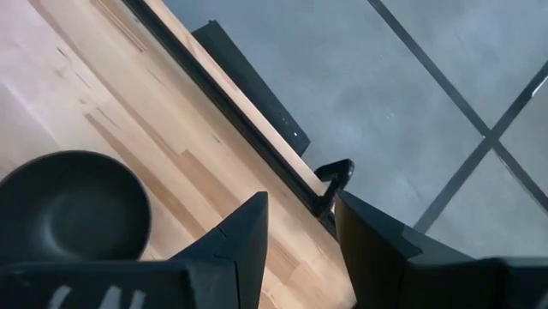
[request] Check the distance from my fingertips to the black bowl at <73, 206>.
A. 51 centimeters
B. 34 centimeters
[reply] B. 34 centimeters
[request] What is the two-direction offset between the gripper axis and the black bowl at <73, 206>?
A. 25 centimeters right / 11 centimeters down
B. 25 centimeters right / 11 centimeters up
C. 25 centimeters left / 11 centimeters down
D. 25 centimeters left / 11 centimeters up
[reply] C. 25 centimeters left / 11 centimeters down
